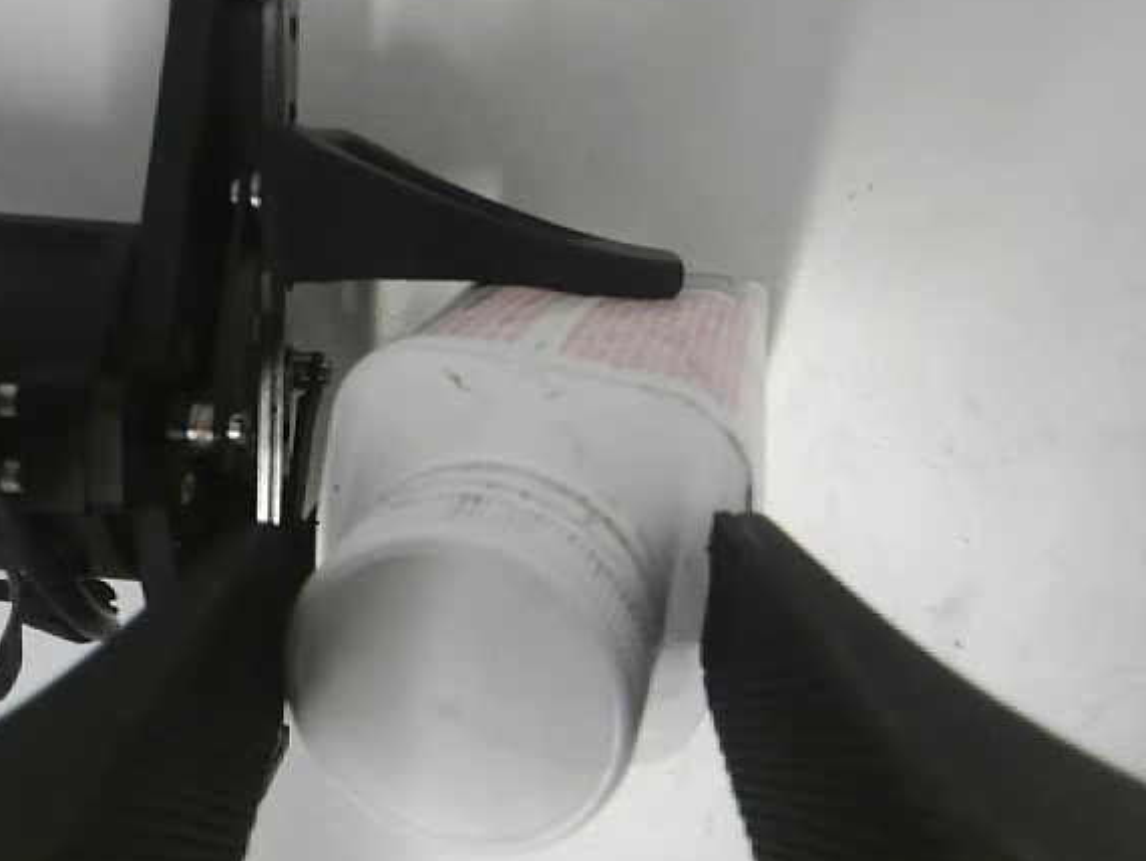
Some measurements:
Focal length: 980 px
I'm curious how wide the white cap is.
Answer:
0.036 meters
